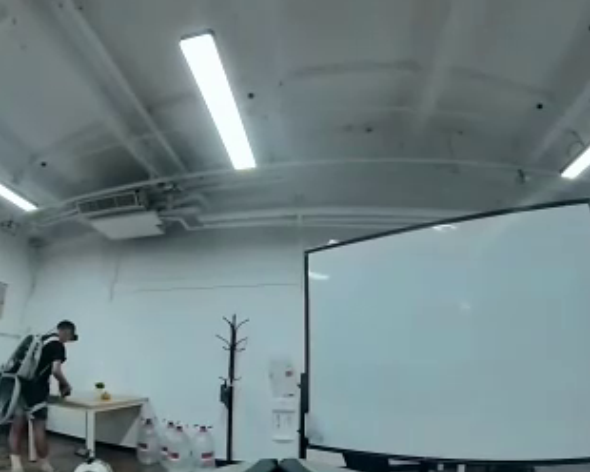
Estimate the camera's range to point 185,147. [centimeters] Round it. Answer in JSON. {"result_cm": 326}
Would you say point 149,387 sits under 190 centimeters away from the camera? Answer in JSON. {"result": false}
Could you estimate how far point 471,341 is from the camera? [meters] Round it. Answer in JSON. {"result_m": 0.86}
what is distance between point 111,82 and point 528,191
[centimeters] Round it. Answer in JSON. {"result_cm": 481}
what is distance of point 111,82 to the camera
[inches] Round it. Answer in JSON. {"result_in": 91}
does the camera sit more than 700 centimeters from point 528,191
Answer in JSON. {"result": false}
